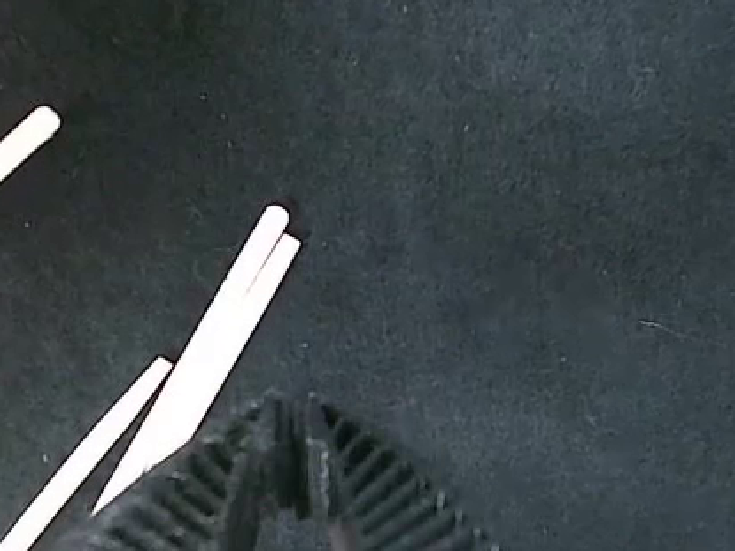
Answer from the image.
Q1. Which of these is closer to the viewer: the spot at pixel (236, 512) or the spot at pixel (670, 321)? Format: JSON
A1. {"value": "spot at pixel (236, 512)"}

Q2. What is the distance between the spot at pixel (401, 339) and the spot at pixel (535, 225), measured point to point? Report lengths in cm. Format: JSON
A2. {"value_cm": 4.0}

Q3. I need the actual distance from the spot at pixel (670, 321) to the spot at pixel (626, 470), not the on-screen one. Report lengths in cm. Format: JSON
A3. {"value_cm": 3.6}

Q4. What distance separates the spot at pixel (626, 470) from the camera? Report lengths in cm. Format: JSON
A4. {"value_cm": 18.6}

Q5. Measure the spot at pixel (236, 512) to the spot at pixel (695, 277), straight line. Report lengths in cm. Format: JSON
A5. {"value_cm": 12.4}

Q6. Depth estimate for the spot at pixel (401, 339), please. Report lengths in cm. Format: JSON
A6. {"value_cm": 18.4}

